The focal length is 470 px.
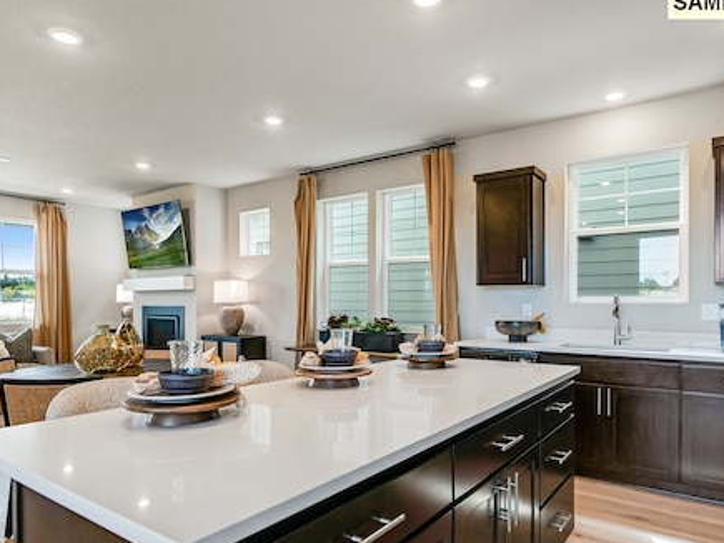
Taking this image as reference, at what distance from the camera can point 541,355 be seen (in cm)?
341

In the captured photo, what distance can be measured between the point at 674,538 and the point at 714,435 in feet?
2.55

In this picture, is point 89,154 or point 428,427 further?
point 89,154

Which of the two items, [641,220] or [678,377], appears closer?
[678,377]

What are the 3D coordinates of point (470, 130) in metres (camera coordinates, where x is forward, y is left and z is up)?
(4.37, -1.00, 1.27)

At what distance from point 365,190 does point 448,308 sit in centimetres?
173

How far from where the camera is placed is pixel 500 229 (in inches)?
156

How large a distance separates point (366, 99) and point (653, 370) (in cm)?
284

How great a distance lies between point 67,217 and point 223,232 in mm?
2834

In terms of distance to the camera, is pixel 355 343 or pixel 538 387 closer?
pixel 538 387

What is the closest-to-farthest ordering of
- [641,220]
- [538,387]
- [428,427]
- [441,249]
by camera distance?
1. [428,427]
2. [538,387]
3. [641,220]
4. [441,249]

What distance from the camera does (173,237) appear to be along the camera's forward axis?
6617 mm

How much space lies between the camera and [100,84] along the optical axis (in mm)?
3630

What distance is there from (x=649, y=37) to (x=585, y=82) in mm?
595

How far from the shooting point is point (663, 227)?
3.55 meters

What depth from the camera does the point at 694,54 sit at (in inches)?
114

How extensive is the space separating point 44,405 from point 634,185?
436cm

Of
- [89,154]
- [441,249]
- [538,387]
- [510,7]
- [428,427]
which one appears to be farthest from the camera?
[89,154]

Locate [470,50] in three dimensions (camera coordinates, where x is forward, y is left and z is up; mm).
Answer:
(3002, -684, 1356)

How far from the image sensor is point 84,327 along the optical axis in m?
7.93

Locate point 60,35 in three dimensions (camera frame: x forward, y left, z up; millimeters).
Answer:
(2990, 1725, 1347)

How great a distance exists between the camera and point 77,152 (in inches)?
208

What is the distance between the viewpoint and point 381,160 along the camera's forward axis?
524 centimetres
